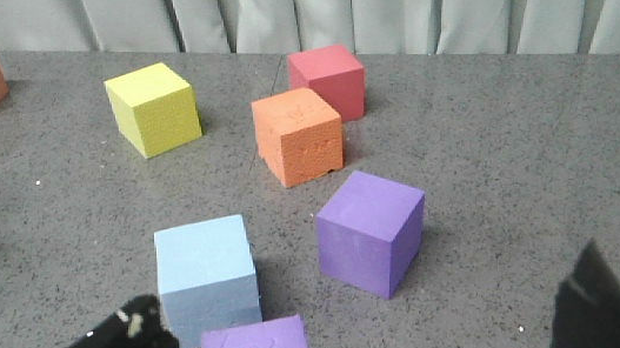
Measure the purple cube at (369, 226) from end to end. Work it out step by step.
Physical size ~ 8.2 cm
Opposite edges: (348, 281), (388, 180)
Apparent size = sqrt((388 - 348)**2 + (281 - 180)**2) = 109 px
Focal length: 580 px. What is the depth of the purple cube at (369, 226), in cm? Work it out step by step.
Distance = focal length * physical size / apparent size = 580 * 8.2 / 109 = 43.6 cm
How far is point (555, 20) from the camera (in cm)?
70.5
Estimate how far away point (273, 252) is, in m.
0.466
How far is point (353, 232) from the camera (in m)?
0.399
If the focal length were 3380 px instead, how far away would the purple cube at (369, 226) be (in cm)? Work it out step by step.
Distance = focal length * physical size / apparent size = 3380 * 8.2 / 109 = 254.3 cm
